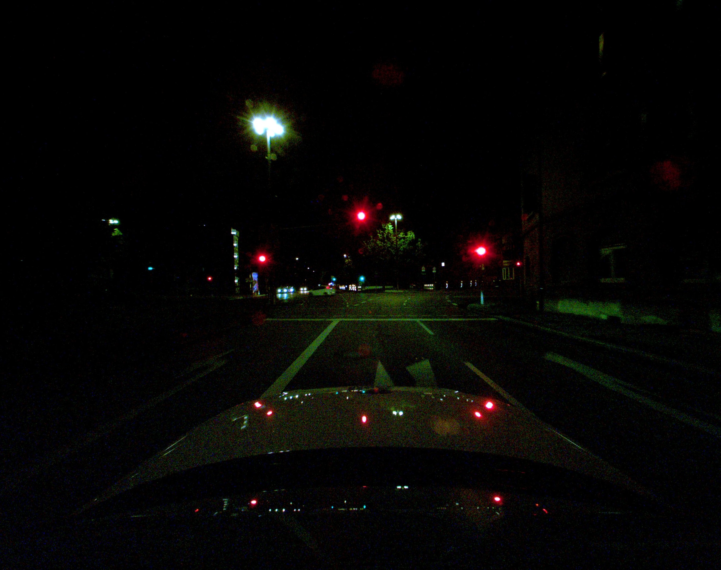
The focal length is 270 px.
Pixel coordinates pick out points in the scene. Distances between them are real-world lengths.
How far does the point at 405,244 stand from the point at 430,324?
42.1m

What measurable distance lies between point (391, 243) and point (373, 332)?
41.7m

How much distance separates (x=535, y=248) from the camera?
1296 centimetres

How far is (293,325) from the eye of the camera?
10117 mm

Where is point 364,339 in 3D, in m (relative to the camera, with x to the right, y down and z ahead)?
(-0.03, 1.53, 7.51)

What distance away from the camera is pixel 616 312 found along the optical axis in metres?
8.40

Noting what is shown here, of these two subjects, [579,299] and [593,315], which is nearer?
[593,315]

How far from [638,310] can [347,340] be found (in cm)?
835

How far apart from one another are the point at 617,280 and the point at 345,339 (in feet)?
29.0

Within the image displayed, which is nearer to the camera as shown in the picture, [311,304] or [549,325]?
[549,325]

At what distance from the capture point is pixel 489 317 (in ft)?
36.7

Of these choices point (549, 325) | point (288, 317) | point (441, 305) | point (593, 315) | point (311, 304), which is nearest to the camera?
point (549, 325)

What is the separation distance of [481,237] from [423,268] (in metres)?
29.6

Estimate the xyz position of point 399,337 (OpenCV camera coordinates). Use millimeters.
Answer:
(972, 1505, 7655)

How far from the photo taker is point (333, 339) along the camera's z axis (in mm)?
7455

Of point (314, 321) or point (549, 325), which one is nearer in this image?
point (549, 325)

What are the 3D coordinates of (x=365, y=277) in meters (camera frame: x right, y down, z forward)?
(-0.10, -1.51, 66.83)

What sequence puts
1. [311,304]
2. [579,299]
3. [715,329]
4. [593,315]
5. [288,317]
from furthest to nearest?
[311,304] → [288,317] → [579,299] → [593,315] → [715,329]

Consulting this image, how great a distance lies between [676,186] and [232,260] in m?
81.2

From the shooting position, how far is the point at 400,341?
704 centimetres

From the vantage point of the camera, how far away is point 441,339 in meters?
7.26

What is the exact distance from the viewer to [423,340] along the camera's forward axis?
716 cm

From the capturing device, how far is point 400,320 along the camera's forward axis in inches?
438
